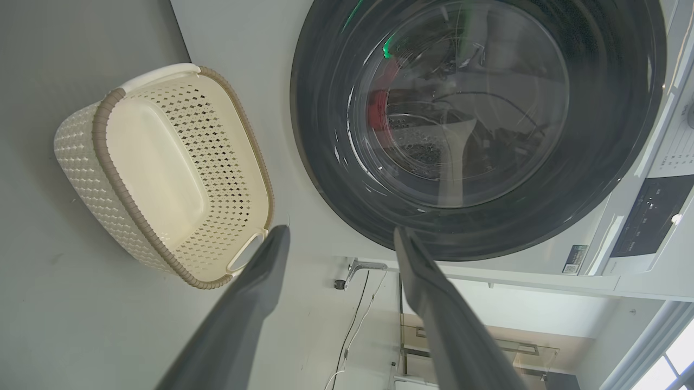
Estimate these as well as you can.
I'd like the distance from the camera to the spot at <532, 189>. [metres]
About 0.385 m from the camera.
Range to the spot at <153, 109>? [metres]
Maybe 0.401 m.
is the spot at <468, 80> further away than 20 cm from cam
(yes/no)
yes
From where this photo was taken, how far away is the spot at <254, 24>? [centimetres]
Roughly 38.2 cm from the viewpoint.
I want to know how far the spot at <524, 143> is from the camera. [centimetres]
39.2 cm or so.
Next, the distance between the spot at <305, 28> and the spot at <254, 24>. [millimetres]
Somewhere around 99 mm.
